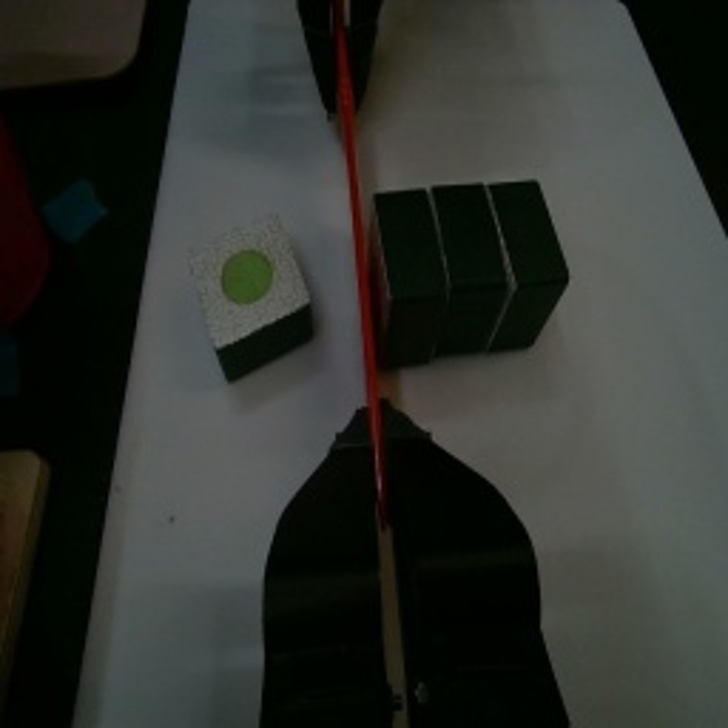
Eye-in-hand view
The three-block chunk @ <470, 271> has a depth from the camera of 0.13 m.
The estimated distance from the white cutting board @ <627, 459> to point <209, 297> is 0.15 m.
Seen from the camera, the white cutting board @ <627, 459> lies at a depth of 0.15 m.
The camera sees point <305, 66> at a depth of 0.21 m.
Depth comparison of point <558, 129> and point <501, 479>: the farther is point <558, 129>.
